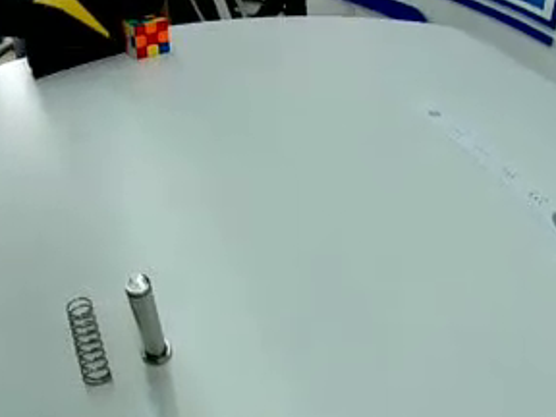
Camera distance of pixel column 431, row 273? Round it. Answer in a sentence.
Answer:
Its depth is about 10 inches.
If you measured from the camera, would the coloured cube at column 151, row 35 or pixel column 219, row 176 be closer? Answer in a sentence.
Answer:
It's pixel column 219, row 176.
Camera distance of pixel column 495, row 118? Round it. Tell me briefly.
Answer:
About 20 inches.
